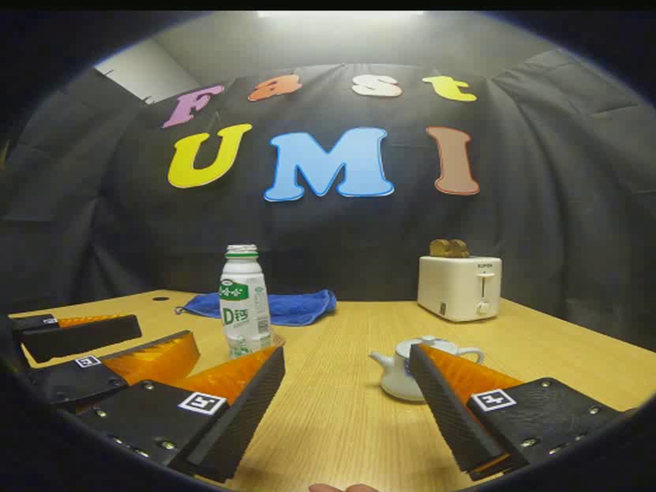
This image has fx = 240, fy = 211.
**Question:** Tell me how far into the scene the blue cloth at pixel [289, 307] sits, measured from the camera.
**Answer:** The blue cloth at pixel [289, 307] sits about 0.501 meters away.

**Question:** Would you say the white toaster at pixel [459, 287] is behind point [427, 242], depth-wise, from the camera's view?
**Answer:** no

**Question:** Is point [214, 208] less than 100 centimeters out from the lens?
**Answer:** yes

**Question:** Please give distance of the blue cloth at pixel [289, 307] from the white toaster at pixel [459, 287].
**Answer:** Close to 0.365 meters.

